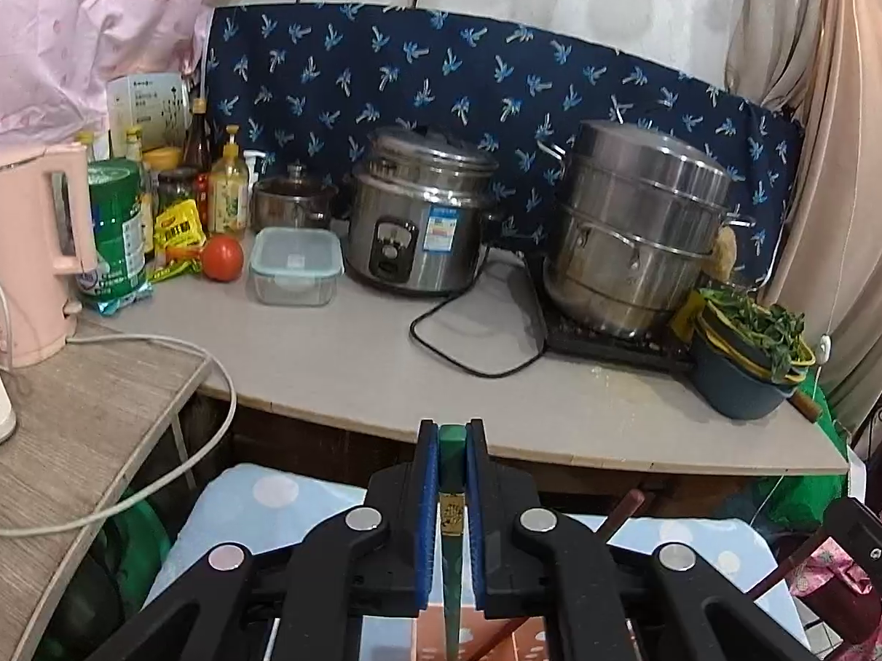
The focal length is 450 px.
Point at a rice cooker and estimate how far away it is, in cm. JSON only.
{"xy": [425, 218], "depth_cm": 68.7}
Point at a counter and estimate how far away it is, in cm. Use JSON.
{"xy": [378, 367], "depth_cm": 57.9}
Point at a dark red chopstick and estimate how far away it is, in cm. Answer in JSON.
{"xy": [622, 517], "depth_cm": 18.6}
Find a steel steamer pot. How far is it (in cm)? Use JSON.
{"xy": [640, 236], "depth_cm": 60.9}
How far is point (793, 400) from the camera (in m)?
0.71
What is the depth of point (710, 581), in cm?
5.0
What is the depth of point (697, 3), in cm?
80.3
